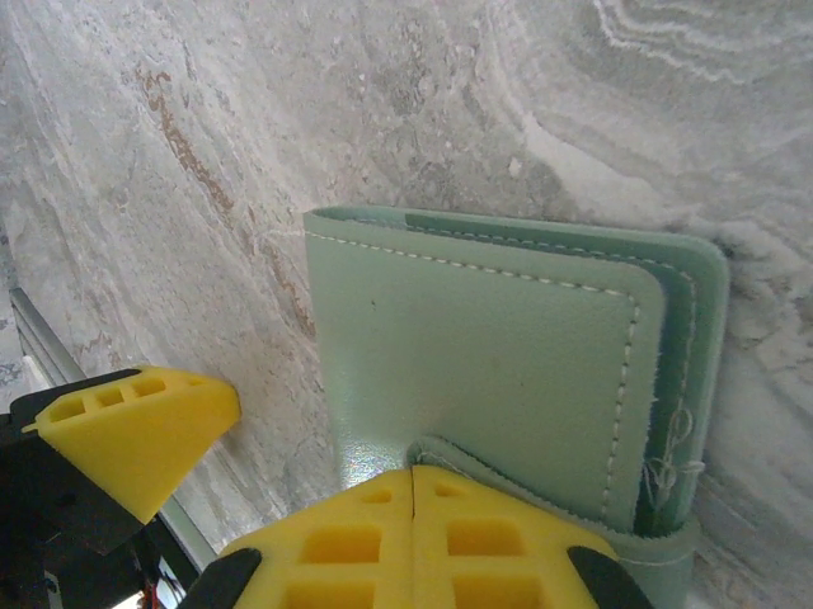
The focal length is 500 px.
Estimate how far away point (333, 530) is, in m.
0.07
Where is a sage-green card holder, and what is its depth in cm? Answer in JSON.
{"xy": [543, 349], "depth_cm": 7.3}
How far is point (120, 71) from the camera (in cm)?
18.4
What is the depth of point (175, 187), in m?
0.18
